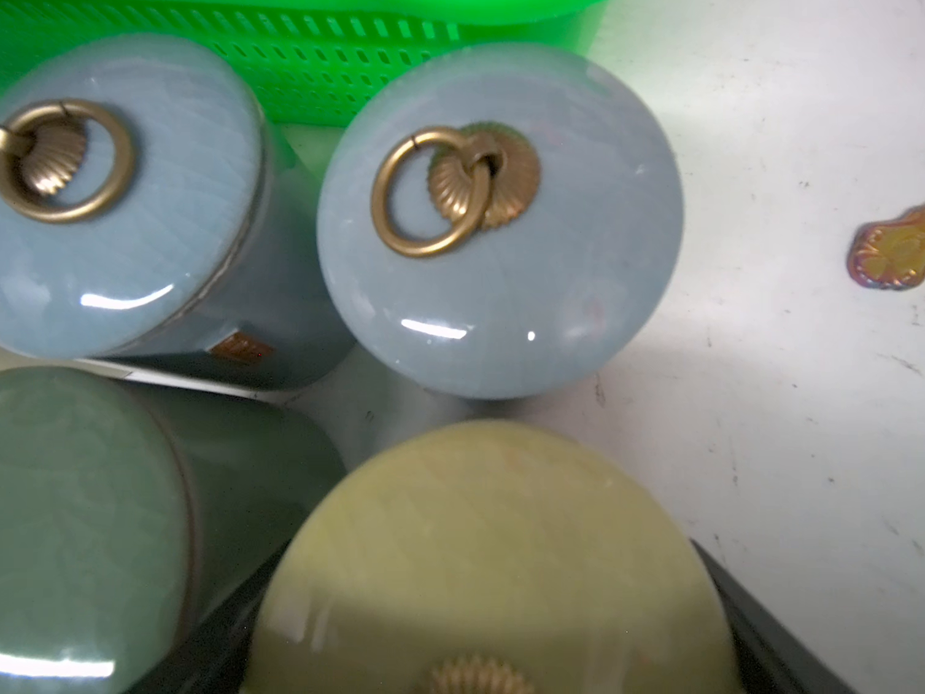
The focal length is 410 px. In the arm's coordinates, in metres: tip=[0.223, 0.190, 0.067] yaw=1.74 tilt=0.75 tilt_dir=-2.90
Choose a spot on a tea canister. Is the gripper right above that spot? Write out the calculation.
Tea canister: at (495, 532)
Where the gripper would land: (488, 559)
Offset right in the picture ≈ 0.004 m
Offset up in the picture ≈ 0.011 m
Picture right, in the arm's axes = (cos(yaw), sin(yaw)) = (cos(1.74), sin(1.74)) = (-0.168, 0.986)
Picture up, in the arm's axes = (-sin(yaw), cos(yaw)) = (-0.986, -0.168)
Move = offset right * picture right + offset up * picture up = 0.004 * (-0.168, 0.986) + 0.011 * (-0.986, -0.168) = (-0.012, 0.002) m
New position = tip + move = (0.223, 0.190) + (-0.012, 0.002) = (0.211, 0.192) m
Distance to move = sqrt((-0.012)^2 + 0.002^2) = 0.012 m
Lined up (within 0.02 m)? 0.012 < 0.02, so yes
